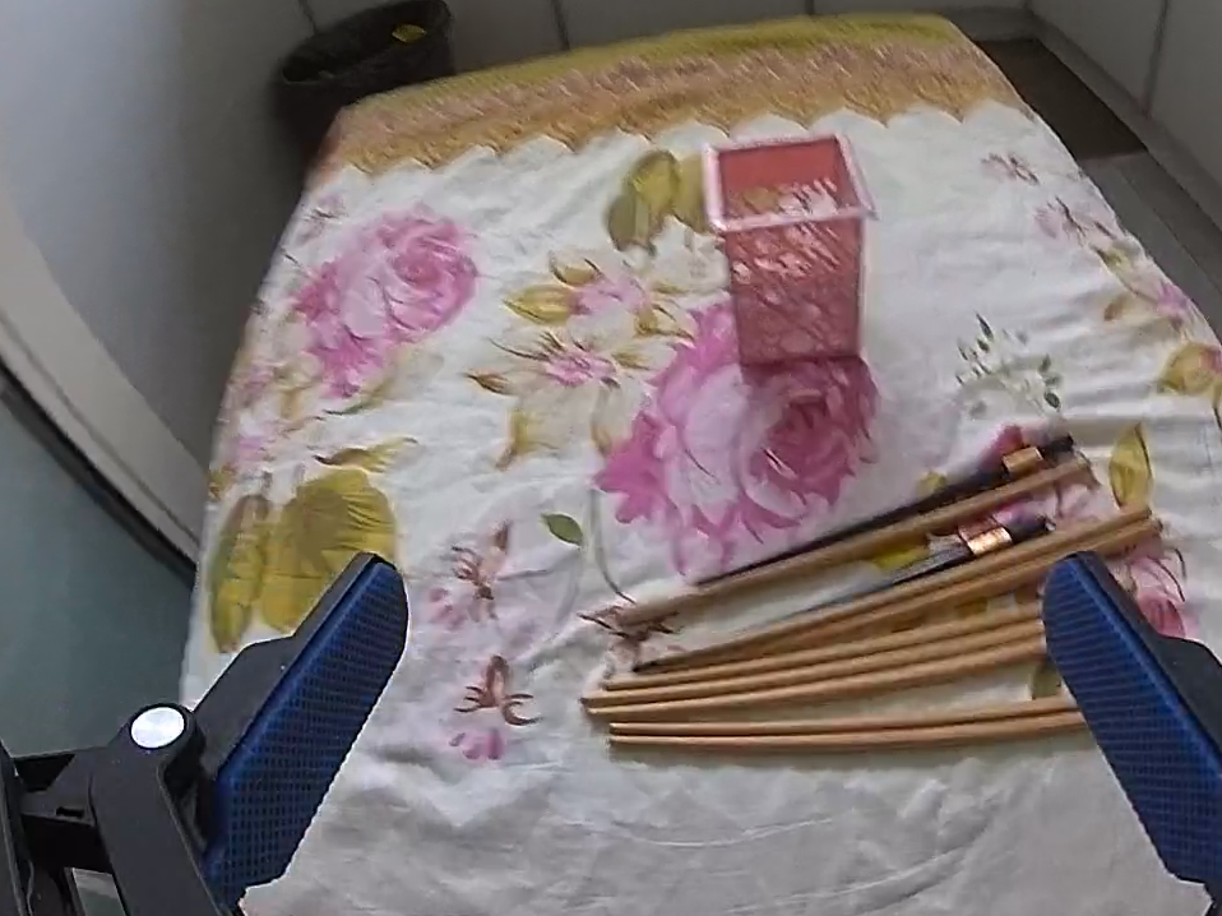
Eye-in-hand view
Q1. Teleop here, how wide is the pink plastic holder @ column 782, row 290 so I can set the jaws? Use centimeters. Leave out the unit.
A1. 6.7

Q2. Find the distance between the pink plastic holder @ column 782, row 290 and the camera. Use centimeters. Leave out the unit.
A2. 39.7

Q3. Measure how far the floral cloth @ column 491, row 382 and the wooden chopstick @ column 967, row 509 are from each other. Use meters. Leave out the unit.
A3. 0.273

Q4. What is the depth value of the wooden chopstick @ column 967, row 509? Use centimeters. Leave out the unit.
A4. 35.4

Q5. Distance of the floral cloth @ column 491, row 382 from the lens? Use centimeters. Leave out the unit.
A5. 44.7

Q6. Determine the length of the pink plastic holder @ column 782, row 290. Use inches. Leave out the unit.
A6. 4.7

